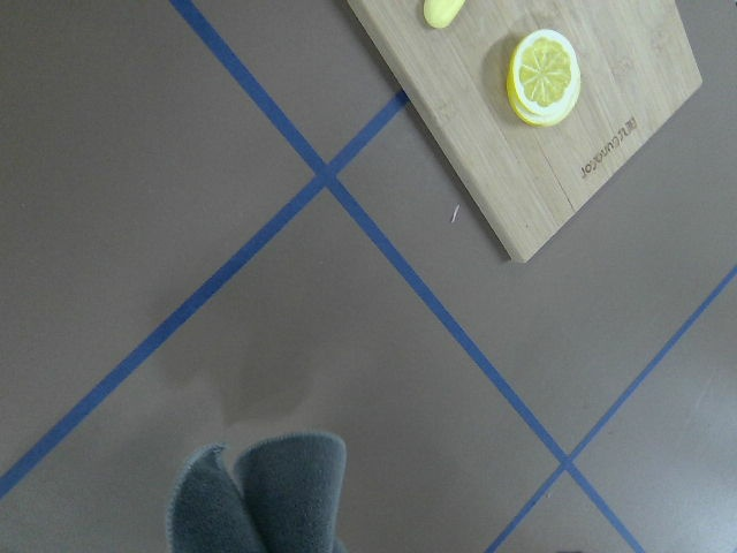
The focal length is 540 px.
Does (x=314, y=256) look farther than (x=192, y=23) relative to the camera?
Yes

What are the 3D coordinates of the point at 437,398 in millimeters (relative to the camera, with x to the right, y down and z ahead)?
(58, 100, 454)

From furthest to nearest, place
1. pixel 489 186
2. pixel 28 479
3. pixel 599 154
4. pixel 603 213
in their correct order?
pixel 603 213, pixel 599 154, pixel 489 186, pixel 28 479

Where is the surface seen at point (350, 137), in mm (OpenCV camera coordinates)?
(-13, -98, 369)

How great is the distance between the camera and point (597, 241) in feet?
1.585

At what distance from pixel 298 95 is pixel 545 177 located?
20.8 cm

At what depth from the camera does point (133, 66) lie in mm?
307

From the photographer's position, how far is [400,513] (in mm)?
469

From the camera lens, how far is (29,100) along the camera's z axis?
29.1 centimetres

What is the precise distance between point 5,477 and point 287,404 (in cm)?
18.2

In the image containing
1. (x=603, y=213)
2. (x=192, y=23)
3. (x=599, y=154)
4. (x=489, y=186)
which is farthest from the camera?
(x=603, y=213)

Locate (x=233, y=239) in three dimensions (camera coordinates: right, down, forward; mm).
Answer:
(-90, -27, 354)

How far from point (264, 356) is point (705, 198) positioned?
1.486 feet

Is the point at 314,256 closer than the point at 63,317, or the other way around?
the point at 63,317

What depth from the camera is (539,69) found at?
1.258 feet

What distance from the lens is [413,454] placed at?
45.9 centimetres

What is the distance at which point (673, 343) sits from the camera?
1.846ft

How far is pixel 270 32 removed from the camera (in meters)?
0.332

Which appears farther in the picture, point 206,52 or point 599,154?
point 599,154

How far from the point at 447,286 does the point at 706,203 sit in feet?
0.988

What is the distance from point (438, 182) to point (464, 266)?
0.241 ft

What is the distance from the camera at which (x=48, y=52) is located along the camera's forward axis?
28.9 centimetres

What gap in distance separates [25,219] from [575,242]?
0.413m
